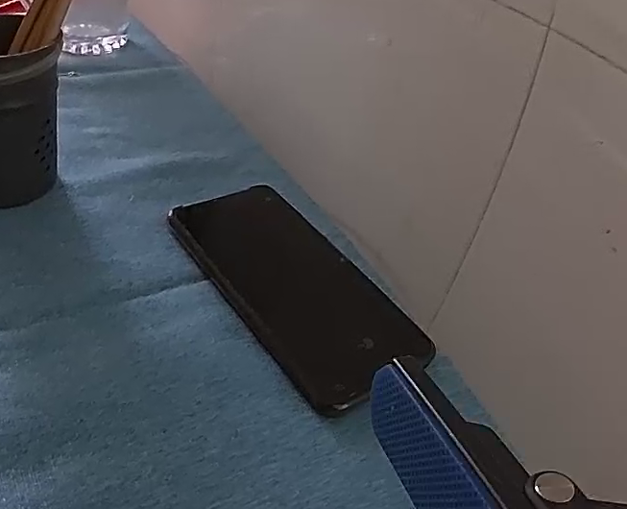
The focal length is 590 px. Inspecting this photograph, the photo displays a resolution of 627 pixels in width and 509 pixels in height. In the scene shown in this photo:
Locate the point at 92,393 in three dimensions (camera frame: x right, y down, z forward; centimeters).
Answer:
(-9.3, 6.2, 24.0)

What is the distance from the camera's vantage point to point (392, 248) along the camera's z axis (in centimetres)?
52.8

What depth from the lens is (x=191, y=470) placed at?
0.226 m

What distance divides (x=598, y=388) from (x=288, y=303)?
235mm

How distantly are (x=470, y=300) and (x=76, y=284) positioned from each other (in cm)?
30.4

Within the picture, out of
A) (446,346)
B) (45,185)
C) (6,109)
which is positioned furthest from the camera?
(446,346)

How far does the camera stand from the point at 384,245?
53.7cm

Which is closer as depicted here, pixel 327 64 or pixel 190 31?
pixel 327 64

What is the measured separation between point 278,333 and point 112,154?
0.195 meters

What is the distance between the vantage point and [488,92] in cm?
40.7

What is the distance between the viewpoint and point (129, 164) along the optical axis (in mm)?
389

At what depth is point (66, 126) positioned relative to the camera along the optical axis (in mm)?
409

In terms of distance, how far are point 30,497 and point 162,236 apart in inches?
7.08

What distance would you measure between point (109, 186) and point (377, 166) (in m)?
0.252

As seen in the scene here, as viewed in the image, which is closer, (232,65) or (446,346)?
(446,346)

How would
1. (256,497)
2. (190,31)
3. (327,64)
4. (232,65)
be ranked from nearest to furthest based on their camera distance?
(256,497), (327,64), (232,65), (190,31)

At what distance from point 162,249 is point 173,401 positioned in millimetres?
108

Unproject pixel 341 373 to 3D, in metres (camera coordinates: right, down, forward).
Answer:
(0.015, 0.056, 0.278)

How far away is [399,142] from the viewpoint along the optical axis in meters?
0.495

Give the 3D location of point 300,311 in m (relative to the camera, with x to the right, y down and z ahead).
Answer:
(-0.006, 0.029, 0.304)

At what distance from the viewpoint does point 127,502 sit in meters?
0.206

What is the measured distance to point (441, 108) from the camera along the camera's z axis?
0.446 metres

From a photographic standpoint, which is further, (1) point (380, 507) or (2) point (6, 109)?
(2) point (6, 109)
